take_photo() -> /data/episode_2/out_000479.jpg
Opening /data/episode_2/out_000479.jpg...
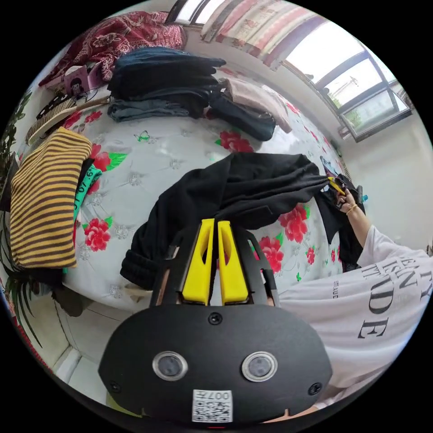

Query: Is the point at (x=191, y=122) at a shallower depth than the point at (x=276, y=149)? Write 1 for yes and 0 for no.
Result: 1
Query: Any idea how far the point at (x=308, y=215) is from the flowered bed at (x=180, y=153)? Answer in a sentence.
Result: They're about 0.605 m apart.
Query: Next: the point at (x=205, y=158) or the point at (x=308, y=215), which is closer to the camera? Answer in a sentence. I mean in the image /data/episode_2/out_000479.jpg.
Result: The point at (x=205, y=158) is nearer the lens.
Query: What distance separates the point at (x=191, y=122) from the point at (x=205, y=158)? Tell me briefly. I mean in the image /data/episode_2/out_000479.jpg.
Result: About 0.172 m, straight-line.
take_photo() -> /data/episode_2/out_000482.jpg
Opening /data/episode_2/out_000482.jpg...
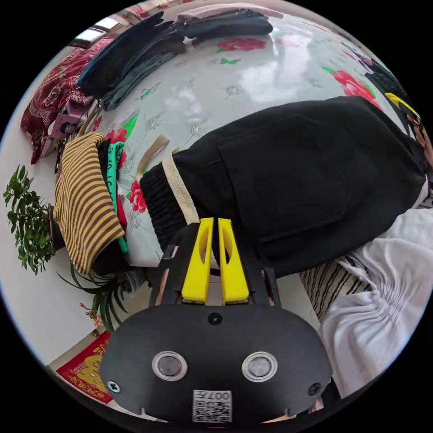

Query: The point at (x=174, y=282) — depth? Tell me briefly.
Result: About 0.065 m.
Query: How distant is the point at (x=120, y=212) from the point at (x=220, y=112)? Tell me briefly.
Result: Close to 0.303 m.
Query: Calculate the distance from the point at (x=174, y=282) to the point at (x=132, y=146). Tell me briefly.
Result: Somewhere around 0.334 m.
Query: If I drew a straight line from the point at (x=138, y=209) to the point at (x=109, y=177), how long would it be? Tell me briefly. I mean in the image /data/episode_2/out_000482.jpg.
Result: Around 0.109 m.
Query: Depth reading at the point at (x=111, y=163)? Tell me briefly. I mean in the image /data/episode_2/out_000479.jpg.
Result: Maybe 0.257 m.
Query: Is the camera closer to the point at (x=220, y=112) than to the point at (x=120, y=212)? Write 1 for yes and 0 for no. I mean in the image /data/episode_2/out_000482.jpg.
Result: 1
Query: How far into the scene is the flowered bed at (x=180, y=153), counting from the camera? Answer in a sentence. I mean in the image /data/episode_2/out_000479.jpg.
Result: Its depth is about 0.340 m.
